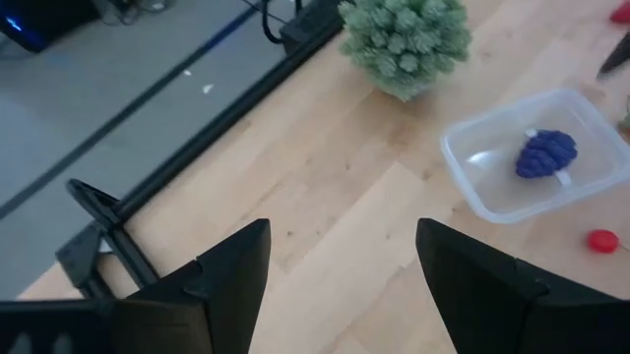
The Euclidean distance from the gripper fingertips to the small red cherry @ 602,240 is 36.3 cm.
